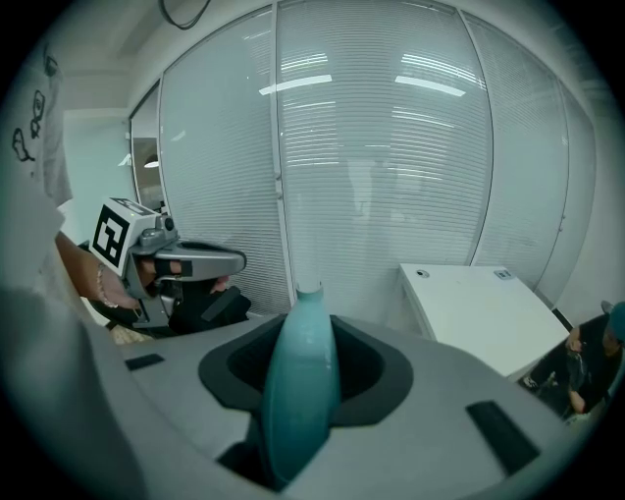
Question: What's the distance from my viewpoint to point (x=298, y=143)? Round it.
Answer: 60 centimeters

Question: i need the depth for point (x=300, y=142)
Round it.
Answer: 60 centimeters

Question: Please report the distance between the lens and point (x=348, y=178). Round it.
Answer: 63 centimeters

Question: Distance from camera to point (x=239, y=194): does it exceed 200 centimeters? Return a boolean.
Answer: false

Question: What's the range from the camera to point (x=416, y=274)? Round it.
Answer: 60 centimeters

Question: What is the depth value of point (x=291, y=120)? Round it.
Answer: 56 centimeters

